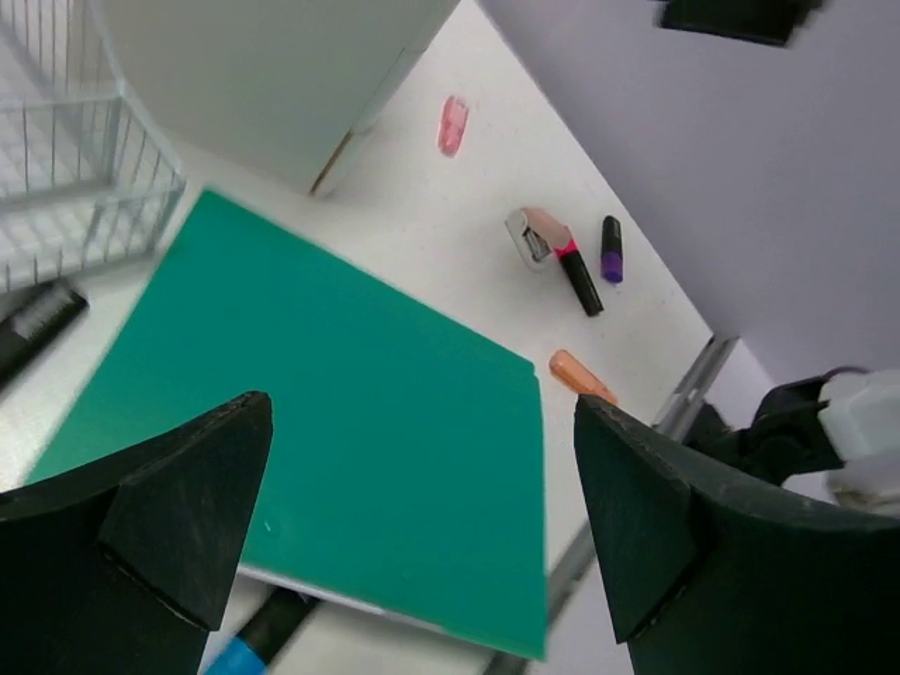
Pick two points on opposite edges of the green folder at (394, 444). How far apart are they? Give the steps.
Real span ≈ 31.3 cm
Endpoints: (120, 336), (543, 503)
Span in the image = sqrt((543 - 120)^2 + (503 - 336)^2) = 455 px
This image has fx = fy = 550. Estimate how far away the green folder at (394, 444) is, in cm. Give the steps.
Distance = focal length * real span / span in the image = 550 * 31.3 / 455 = 37.8 cm
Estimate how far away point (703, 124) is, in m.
0.709
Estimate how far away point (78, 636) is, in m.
0.073
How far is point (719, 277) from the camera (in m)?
0.773
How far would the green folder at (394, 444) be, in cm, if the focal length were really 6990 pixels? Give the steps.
Distance = focal length * real span / span in the image = 6990 * 31.3 / 455 = 480.9 cm
